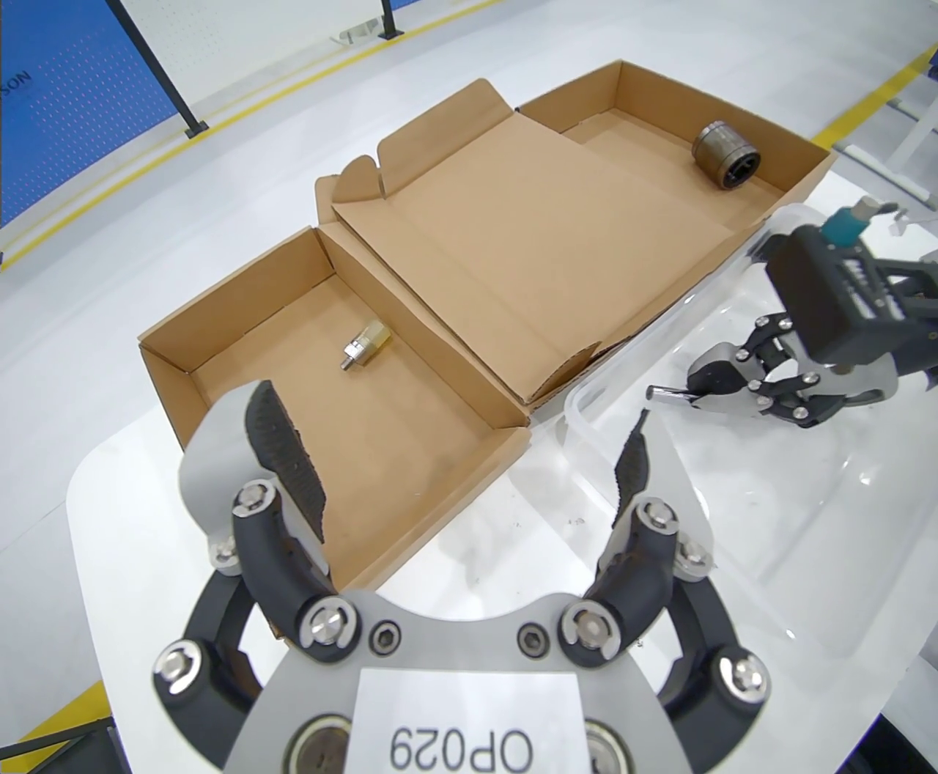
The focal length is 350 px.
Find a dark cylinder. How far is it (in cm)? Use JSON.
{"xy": [726, 155], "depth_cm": 39.8}
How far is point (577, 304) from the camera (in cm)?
31.3
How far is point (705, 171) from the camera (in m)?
0.436
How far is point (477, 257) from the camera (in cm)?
35.2
